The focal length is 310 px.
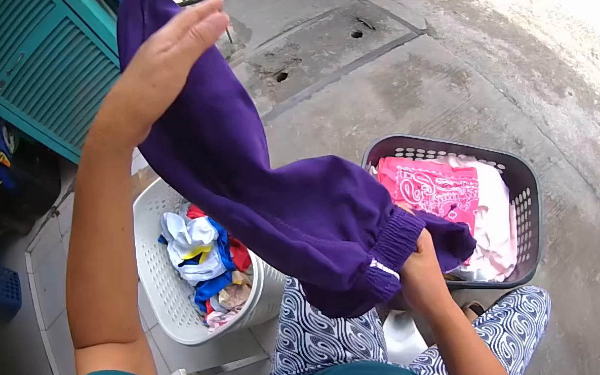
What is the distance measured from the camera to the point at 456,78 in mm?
1239

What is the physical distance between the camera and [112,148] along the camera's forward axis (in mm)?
186

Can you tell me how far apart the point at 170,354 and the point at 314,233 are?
42.81 inches

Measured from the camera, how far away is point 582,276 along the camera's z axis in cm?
76.6

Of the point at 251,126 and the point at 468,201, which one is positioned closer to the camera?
the point at 251,126

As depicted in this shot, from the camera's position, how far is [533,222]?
22.03 inches

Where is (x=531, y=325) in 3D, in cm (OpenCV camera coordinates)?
(41.1, 22.9, 39.7)

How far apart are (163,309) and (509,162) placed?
94.4 cm

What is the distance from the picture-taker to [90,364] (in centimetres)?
19.0

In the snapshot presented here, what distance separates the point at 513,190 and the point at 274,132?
0.92m

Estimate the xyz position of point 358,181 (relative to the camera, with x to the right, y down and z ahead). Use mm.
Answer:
(54, -6, 289)

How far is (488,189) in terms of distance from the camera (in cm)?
62.6

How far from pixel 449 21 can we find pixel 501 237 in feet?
4.62

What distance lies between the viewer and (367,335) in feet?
1.53

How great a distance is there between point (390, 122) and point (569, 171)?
0.81 m

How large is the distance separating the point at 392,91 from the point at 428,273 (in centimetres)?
112.4

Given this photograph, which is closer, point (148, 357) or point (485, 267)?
point (148, 357)

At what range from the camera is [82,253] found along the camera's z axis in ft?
0.63

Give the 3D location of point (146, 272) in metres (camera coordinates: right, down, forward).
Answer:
(-0.417, 0.218, 0.748)

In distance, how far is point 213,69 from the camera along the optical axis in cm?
25.0
